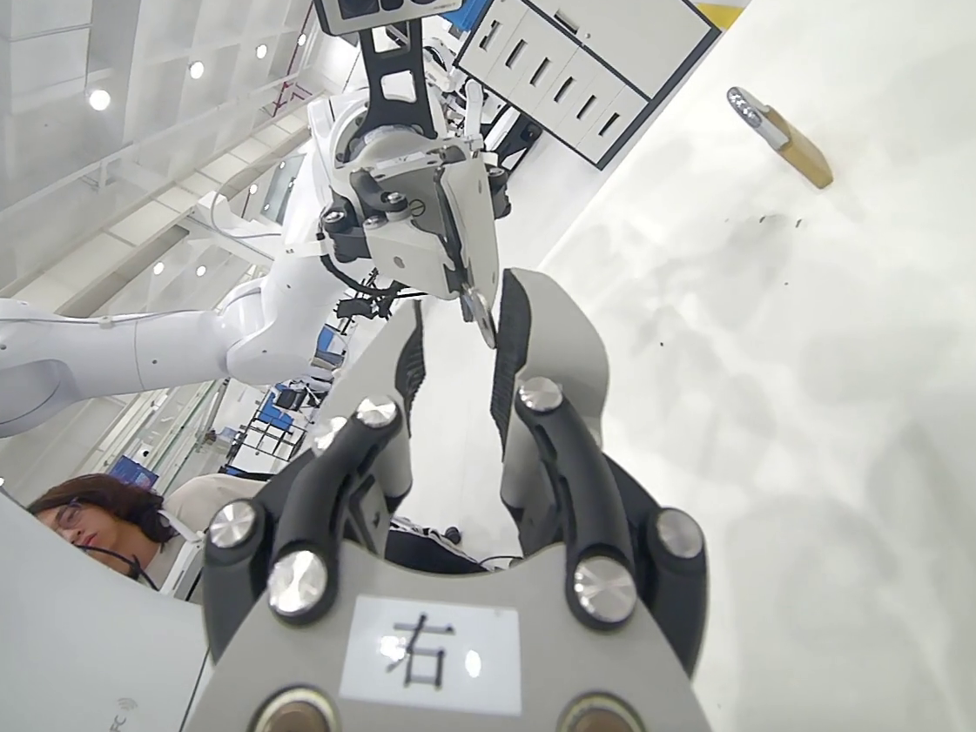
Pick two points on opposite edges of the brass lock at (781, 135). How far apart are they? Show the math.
Physical span ≈ 6.9 cm
Endpoints: (729, 89), (832, 181)
Span in the image = √((832 − 729)² + (181 − 89)²) = 138 px
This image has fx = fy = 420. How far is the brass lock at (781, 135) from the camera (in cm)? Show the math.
Distance from the camera = focal length × physical span / span in the image = 420 × 6.9 / 138 = 21.0 cm
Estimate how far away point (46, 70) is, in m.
2.874
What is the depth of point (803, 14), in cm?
25.9
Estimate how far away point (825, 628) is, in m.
0.122
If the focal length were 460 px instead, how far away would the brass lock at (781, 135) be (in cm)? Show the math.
Distance from the camera = focal length × physical span / span in the image = 460 × 6.9 / 138 = 23.0 cm
